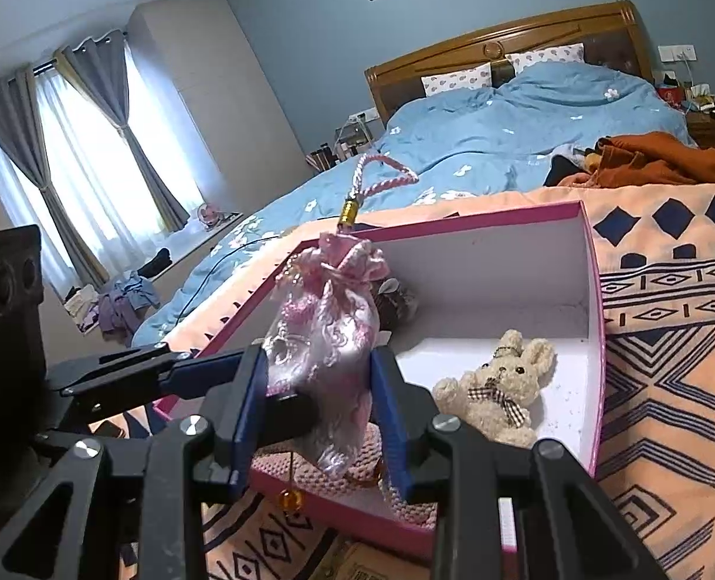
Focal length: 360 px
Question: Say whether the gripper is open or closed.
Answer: Partly closed, around a pouch

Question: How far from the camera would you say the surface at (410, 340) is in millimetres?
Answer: about 346 mm

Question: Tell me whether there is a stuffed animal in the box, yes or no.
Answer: Yes, there is one

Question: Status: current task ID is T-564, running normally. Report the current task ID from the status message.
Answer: The current task ID is T-564.

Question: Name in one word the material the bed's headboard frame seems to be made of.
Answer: Wood

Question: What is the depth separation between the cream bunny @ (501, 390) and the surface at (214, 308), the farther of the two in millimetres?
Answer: about 369 mm

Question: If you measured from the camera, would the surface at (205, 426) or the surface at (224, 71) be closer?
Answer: the surface at (205, 426)

